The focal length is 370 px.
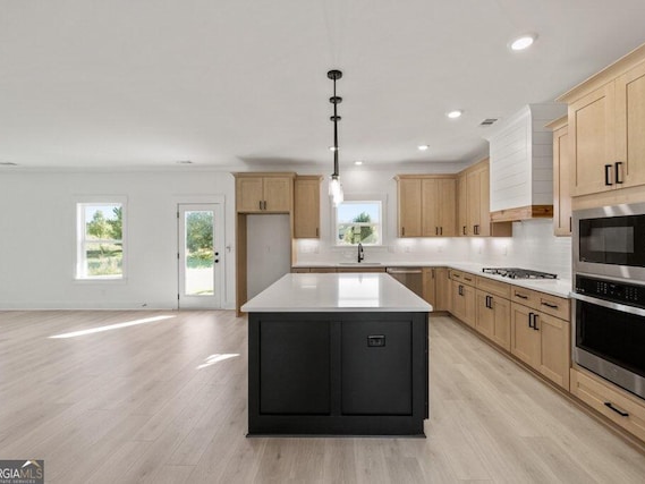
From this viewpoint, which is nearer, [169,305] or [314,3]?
[314,3]

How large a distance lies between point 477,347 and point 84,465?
383 centimetres

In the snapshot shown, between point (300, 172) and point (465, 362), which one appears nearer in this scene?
point (465, 362)

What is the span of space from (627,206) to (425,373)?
1607 millimetres

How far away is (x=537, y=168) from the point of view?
3634 millimetres

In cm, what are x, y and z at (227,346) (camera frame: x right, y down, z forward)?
(-114, 126, 445)

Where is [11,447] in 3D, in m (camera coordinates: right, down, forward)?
(-1.93, 1.28, 2.34)

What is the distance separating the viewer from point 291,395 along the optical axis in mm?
2377

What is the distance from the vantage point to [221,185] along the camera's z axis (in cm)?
680

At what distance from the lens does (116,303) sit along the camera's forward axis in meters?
6.92

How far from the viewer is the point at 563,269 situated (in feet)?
12.4

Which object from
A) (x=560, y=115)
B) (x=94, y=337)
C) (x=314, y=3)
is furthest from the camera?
(x=94, y=337)

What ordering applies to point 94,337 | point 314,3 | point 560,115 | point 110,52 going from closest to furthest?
1. point 314,3
2. point 110,52
3. point 560,115
4. point 94,337

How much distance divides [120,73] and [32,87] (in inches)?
38.8

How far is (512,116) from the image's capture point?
3.89 meters

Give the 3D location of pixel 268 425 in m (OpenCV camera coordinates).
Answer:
(-0.35, 1.19, 2.39)

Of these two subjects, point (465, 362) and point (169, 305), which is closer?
point (465, 362)

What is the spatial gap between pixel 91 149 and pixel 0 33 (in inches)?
130

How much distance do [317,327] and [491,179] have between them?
3358mm

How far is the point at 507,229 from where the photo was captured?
493 centimetres

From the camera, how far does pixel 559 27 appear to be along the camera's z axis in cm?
227

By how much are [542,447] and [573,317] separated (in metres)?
0.99

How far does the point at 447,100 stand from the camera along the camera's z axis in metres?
3.54
